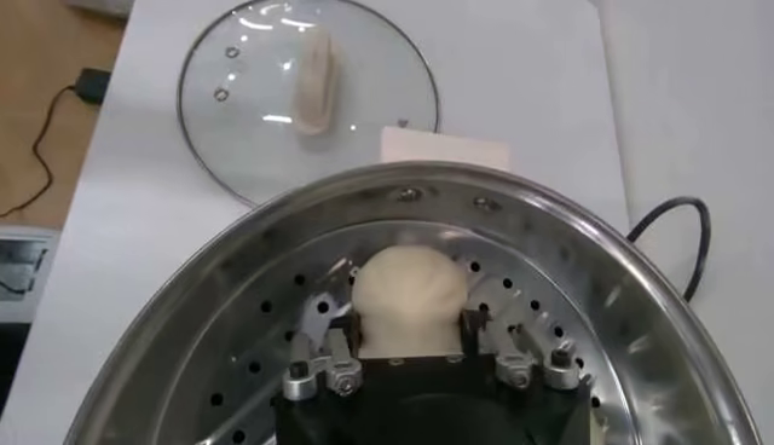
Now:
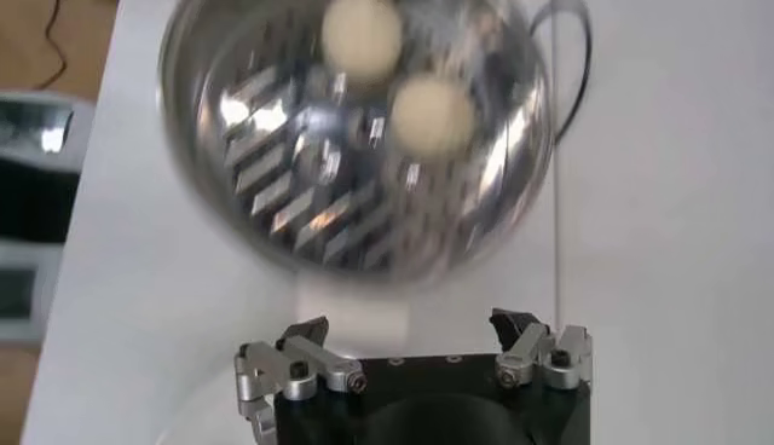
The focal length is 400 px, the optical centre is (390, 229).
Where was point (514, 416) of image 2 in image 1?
on the gripper
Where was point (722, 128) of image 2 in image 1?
out of view
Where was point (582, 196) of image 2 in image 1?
hidden
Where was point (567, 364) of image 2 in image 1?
on the gripper
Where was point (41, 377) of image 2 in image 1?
out of view
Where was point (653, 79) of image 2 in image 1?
out of view
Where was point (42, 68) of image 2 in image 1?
[26, 186]
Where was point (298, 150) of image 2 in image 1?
out of view
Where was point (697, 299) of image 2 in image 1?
out of view
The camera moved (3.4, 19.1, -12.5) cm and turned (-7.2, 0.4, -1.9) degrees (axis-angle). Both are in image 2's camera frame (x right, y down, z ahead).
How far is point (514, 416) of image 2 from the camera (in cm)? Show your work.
In image 1: it moves with the camera, so can't triangulate
Depth by eye ≈ 13.4 cm
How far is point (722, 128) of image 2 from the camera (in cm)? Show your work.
In image 1: out of view, so can't triangulate
Depth by eye ≈ 60.1 cm
